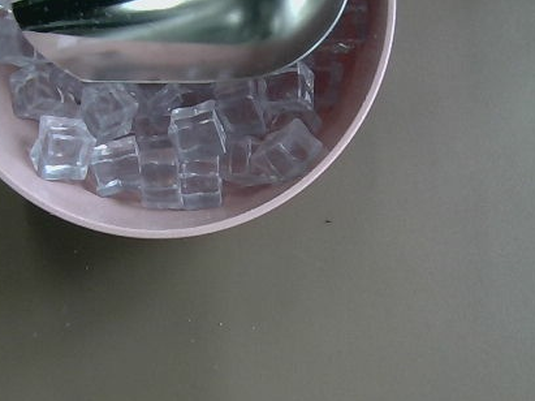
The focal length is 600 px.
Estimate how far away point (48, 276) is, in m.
0.35
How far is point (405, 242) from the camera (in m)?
0.35
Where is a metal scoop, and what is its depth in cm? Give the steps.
Location: (120, 8)
Edges: (12, 9), (341, 9)
Size in pixels = 341 - 12 = 329 px
Real size ≈ 14.6 cm
Depth = focal length · real size / size in pixels = 600 · 14.6 / 329 = 26.6 cm
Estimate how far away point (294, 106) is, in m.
0.29
